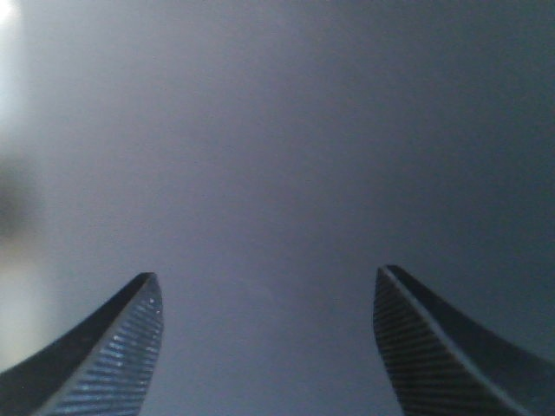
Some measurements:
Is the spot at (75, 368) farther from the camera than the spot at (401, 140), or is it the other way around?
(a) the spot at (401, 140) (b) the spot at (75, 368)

a

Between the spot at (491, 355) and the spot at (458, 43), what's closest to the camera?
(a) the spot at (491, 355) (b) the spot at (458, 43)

a

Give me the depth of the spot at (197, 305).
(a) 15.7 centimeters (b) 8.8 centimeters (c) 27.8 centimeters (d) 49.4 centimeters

c

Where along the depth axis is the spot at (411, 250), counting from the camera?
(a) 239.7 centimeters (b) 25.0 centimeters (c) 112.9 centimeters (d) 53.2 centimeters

b

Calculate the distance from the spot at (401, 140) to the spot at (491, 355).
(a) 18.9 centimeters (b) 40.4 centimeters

a

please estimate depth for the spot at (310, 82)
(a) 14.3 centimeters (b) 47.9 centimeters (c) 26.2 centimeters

c

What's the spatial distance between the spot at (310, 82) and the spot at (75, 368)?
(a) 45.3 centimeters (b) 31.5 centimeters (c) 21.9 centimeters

c

